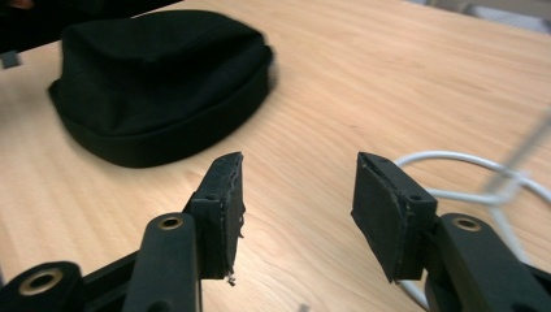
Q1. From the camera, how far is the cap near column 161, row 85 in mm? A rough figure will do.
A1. 252 millimeters

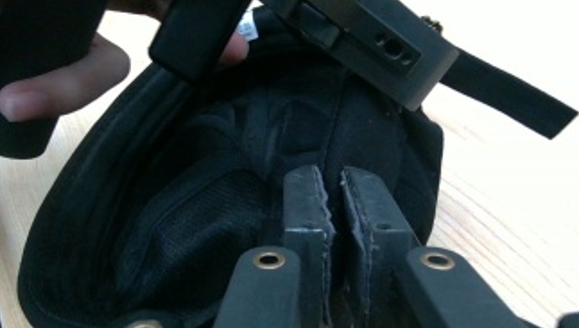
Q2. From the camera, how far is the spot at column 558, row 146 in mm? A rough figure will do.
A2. 242 millimeters

